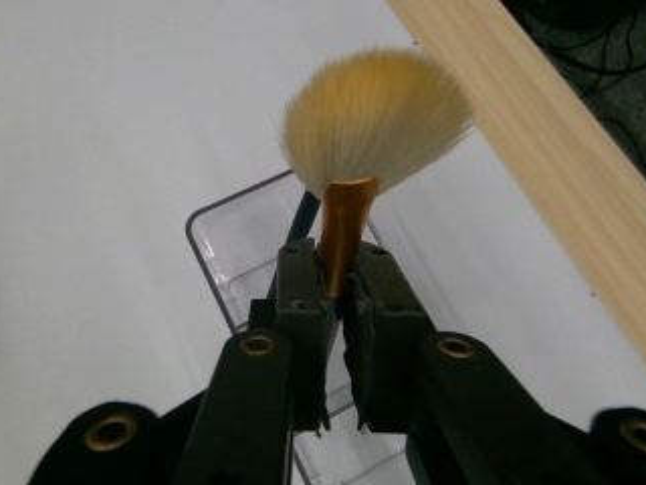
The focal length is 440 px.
how about the spot at (196, 380), is it farther than 90 mm from the camera
yep
Find the depth of the spot at (582, 190). No need to be exact.
approx. 322 mm
how far away is the spot at (7, 174) from the camera in this shot
No need to be exact.
approx. 260 mm
Given 800 mm, is the spot at (443, 59) nearer the camera than that?
yep
